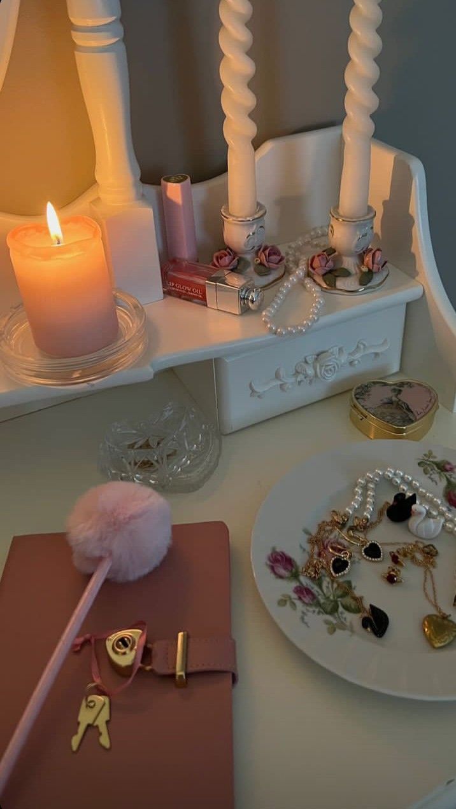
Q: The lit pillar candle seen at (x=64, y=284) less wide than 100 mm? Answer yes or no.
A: yes
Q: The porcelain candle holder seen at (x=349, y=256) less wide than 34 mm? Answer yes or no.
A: no
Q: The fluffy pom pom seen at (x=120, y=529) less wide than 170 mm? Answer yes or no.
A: yes
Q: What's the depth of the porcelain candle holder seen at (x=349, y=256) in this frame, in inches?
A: 31.4 in
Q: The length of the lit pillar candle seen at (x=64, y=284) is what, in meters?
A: 0.108 m
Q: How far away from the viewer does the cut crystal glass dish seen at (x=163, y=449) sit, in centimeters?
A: 79.1 cm
